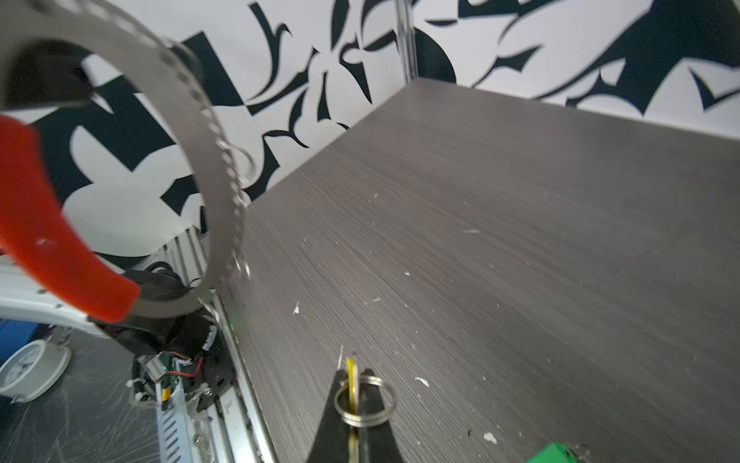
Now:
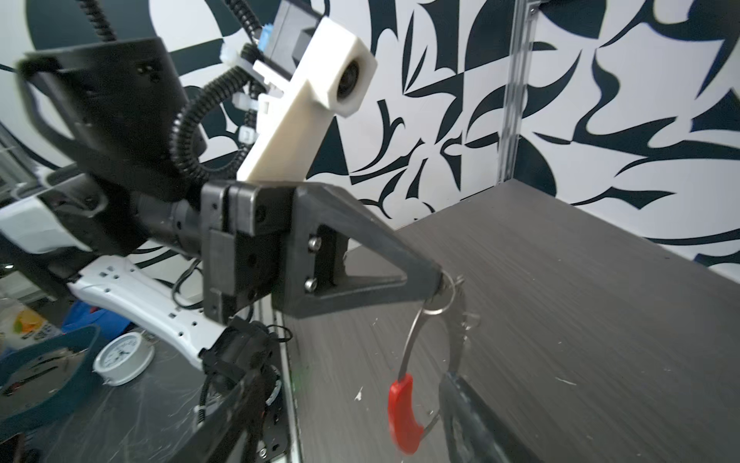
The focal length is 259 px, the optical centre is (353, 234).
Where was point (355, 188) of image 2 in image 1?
[258, 120]
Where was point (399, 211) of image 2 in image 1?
[314, 137]
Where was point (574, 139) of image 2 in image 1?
[459, 15]
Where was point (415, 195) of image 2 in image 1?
[326, 115]
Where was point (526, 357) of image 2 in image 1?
[440, 224]
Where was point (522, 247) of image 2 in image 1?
[430, 136]
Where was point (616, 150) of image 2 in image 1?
[495, 15]
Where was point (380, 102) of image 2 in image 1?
[254, 6]
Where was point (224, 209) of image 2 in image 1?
moved
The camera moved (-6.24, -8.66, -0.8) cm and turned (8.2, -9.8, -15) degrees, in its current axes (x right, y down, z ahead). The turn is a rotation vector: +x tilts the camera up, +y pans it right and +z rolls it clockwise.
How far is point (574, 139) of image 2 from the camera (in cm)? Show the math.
In image 1: (459, 15)
Lens distortion: small, but non-square pixels can throw off triangulation
Depth ≈ 59.3 cm
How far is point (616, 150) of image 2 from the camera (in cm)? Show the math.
In image 1: (495, 15)
Lens distortion: small, but non-square pixels can throw off triangulation
Depth ≈ 52.6 cm
